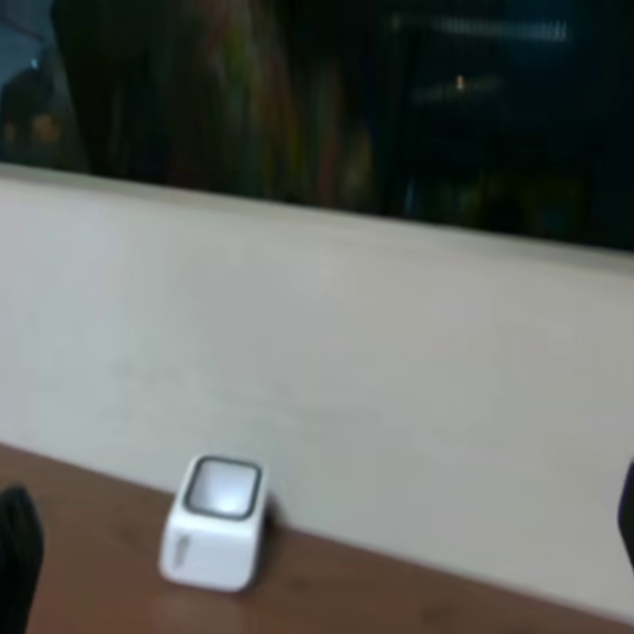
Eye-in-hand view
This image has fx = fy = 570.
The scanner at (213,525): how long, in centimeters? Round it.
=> 13
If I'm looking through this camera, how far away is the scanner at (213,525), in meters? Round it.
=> 0.53
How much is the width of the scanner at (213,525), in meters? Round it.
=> 0.09
